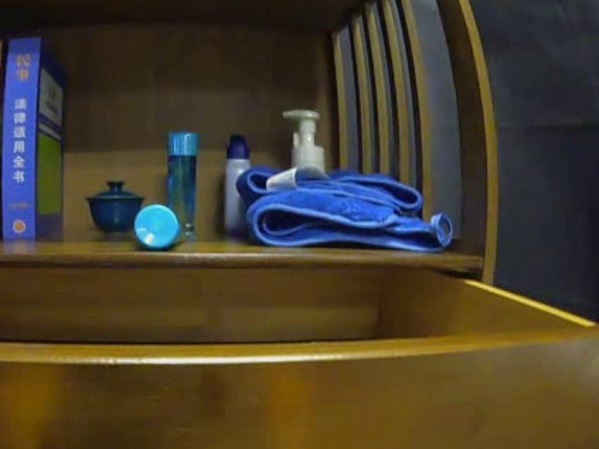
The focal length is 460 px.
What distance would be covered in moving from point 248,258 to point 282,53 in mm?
490

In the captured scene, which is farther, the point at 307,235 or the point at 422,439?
the point at 307,235

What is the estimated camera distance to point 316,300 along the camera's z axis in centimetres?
44.1

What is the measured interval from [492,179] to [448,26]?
176 millimetres

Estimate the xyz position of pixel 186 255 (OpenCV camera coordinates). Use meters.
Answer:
(-0.074, 0.023, 0.299)

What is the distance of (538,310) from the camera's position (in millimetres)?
268

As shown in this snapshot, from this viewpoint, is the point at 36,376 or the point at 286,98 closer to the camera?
the point at 36,376

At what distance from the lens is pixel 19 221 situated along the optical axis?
42.3cm

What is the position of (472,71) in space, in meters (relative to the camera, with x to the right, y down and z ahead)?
(0.157, -0.153, 0.363)

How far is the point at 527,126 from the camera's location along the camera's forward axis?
86.4 centimetres

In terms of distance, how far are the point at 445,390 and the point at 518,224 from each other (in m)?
0.824

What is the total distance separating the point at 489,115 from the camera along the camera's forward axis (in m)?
0.353

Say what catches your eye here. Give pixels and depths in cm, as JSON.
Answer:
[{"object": "round blue cap", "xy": [156, 225], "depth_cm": 31.6}, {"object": "drawer", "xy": [157, 410], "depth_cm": 12.0}, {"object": "tall blue bottle", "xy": [181, 174], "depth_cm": 54.1}, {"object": "pump bottle", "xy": [305, 140], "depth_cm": 59.3}, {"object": "folded blue towel", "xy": [341, 214], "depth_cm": 38.1}]

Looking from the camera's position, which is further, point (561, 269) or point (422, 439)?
point (561, 269)

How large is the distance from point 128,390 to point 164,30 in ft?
2.138

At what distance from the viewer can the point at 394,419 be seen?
0.144 meters

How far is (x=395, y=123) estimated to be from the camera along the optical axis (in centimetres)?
50.8

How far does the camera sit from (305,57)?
0.683 m
